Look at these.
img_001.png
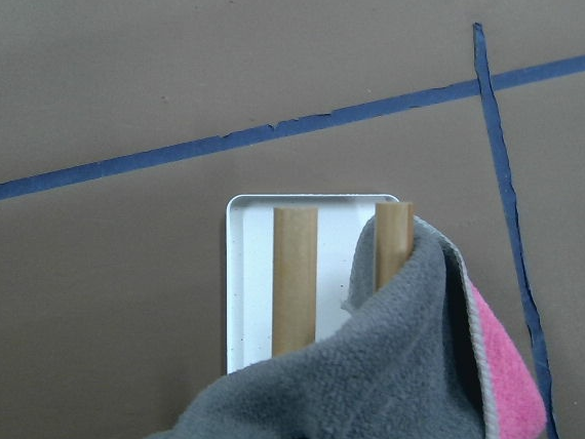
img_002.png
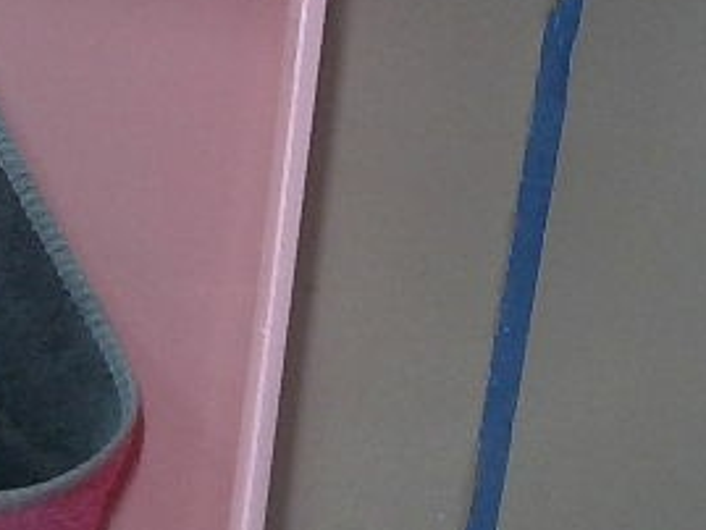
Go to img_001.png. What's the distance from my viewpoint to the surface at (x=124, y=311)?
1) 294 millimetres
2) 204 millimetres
1) 294 millimetres
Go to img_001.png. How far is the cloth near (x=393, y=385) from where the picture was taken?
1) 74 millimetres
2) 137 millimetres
2) 137 millimetres
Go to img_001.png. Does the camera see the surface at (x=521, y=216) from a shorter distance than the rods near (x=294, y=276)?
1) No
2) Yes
1) No
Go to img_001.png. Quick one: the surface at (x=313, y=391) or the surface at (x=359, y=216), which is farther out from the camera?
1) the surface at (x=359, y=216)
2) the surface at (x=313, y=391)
1) the surface at (x=359, y=216)
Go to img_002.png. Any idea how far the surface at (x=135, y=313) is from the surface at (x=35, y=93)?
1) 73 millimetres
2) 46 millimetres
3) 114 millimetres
1) 73 millimetres
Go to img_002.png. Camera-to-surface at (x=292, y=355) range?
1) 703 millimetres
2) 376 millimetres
2) 376 millimetres
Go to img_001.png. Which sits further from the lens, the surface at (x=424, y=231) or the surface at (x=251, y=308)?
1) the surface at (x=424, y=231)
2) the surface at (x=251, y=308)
2) the surface at (x=251, y=308)
